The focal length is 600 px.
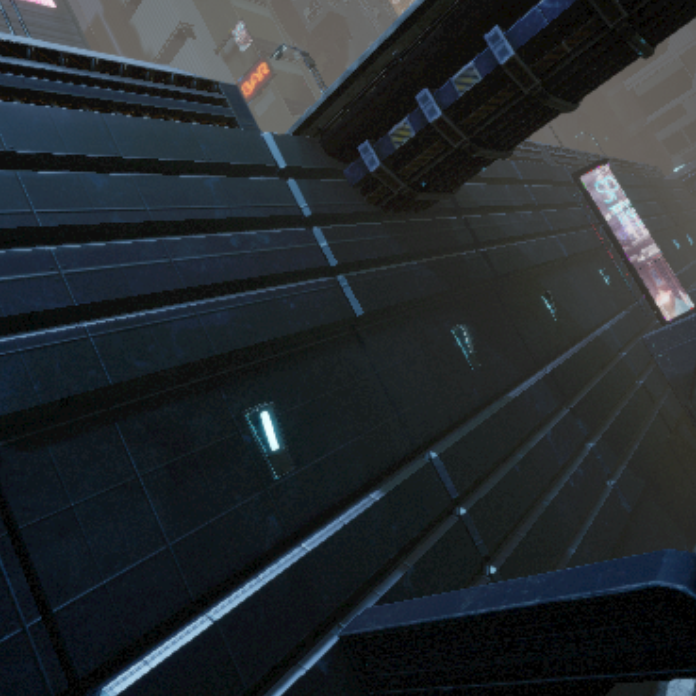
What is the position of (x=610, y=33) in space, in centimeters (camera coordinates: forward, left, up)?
(924, -377, 460)

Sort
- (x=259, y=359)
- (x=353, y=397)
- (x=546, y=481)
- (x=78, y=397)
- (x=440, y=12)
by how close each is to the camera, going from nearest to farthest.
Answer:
(x=78, y=397), (x=259, y=359), (x=353, y=397), (x=440, y=12), (x=546, y=481)

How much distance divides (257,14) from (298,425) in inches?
2035

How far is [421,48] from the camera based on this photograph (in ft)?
32.2

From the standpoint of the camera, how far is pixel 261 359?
7951 millimetres

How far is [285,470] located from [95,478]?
2484 millimetres

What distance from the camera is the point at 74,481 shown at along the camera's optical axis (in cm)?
542

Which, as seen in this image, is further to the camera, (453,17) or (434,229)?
(434,229)

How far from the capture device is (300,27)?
63.6m

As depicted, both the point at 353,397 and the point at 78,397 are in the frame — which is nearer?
the point at 78,397

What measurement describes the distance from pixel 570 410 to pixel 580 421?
1.05 feet

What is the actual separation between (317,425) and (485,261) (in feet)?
25.9

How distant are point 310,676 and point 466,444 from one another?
16.7ft

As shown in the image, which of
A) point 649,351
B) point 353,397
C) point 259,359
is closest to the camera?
point 259,359

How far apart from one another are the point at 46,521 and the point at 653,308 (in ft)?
74.4

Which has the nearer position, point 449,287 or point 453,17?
point 453,17

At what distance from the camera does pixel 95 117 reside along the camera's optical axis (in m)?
7.31

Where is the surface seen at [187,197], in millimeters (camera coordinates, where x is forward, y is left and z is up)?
(7940, 2180, 2038)

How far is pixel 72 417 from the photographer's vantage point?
5666mm

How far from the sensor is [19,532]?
4.91 meters

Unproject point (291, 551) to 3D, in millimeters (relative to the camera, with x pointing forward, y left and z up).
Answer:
(6827, 663, -2307)

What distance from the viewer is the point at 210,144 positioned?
881cm

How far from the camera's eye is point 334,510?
8060 mm
